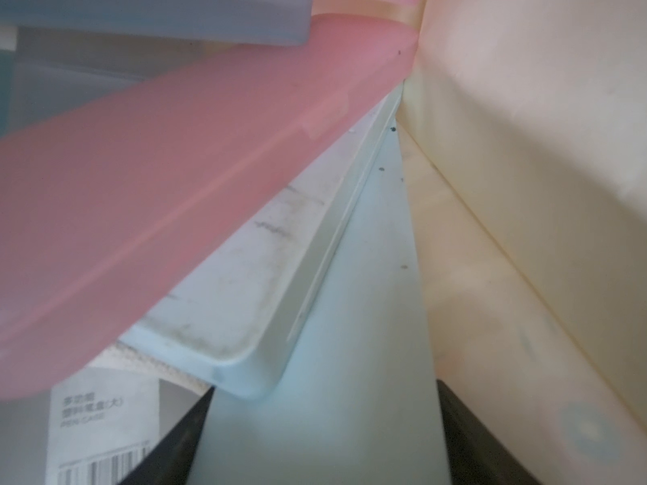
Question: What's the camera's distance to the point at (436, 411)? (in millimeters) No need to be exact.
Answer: 75 millimeters.

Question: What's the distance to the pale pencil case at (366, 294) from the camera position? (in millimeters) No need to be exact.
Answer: 96 millimeters.

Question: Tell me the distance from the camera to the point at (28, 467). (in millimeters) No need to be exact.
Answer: 91 millimeters.

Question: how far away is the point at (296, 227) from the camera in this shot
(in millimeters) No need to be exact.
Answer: 88 millimeters.

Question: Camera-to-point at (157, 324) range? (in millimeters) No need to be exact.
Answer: 69 millimeters.

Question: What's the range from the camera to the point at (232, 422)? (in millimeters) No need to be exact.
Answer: 73 millimeters.

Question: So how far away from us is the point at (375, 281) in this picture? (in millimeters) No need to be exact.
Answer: 99 millimeters.

